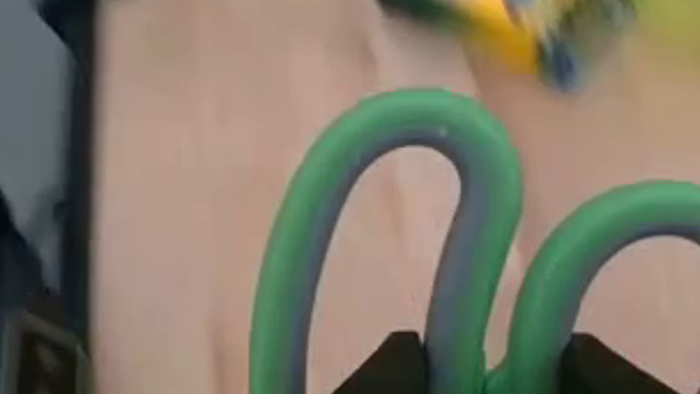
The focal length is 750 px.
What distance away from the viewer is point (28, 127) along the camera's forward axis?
42.9 cm

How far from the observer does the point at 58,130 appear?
0.42 m

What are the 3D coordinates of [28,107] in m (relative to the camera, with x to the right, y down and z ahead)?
(-0.179, -0.050, 0.442)

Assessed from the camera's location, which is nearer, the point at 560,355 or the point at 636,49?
the point at 560,355

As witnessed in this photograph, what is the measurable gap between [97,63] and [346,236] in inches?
7.47

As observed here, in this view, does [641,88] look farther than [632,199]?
Yes

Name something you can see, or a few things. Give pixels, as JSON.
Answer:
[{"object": "scissors", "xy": [491, 266]}]

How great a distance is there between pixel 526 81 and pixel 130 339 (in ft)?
0.71

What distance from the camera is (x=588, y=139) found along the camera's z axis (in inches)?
13.05

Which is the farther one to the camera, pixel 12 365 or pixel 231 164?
pixel 231 164

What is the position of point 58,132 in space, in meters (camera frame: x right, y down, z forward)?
(-0.153, -0.034, 0.416)

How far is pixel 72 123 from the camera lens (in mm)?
411

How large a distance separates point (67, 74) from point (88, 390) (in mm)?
189

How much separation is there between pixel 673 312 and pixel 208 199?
8.47 inches

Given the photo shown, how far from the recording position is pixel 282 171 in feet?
1.19

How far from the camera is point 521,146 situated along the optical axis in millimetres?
338

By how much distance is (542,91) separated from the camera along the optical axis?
350mm

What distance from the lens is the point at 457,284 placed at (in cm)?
9.5
